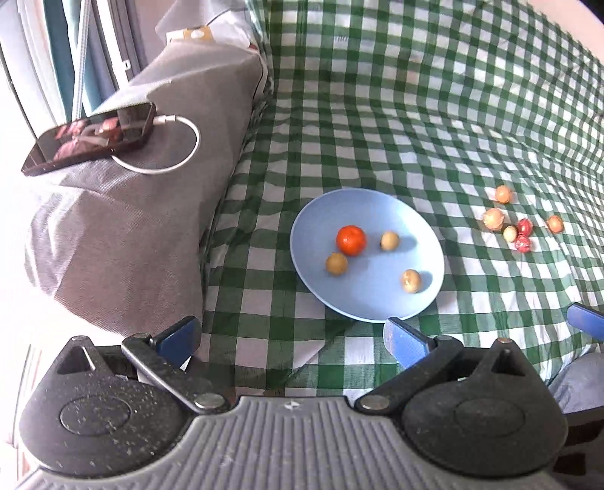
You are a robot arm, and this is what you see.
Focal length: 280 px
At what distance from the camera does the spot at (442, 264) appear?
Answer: Looks like 32.1 cm.
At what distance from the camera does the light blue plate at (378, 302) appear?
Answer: Looks like 31.0 cm.
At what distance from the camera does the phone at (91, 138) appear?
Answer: Looks like 21.0 cm.
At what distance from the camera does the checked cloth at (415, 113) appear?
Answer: Looks like 56.7 cm.
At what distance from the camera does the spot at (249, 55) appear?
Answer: Looks like 40.7 cm.
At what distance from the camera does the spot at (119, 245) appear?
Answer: Looks like 19.2 cm.
